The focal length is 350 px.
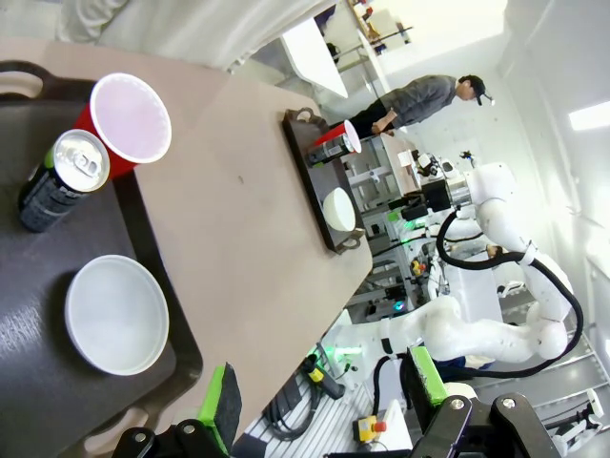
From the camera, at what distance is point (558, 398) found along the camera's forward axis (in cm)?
277.0

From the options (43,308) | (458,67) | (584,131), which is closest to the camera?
(43,308)

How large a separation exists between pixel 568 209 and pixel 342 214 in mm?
3857

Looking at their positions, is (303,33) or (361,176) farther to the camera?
(361,176)

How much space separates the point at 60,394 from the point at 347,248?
0.78m

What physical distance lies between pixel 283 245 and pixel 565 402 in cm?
400.9

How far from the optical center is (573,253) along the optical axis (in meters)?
3.25

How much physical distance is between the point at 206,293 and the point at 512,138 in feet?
14.71

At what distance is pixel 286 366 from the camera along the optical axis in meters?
0.61

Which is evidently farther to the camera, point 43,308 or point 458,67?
point 458,67

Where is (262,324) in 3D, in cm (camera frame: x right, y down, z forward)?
(-6.0, 15.2, 58.0)

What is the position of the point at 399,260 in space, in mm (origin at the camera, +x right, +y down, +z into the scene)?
(756, 180, 2473)

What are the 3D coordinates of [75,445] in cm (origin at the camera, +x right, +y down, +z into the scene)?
(-22.2, 20.9, 25.0)

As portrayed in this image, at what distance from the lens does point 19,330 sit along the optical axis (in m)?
0.24

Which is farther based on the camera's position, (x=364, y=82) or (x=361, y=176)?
(x=364, y=82)

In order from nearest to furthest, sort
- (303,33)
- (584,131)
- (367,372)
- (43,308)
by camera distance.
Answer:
(43,308) → (367,372) → (303,33) → (584,131)

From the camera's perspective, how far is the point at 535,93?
10.309 feet

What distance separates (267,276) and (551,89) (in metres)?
4.03

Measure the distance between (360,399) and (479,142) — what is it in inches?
153.19

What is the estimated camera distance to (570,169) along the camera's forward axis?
298.5 centimetres

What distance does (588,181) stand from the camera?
8.976ft

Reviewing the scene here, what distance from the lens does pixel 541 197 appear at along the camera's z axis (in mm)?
3606

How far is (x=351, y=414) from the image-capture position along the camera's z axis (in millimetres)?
1032
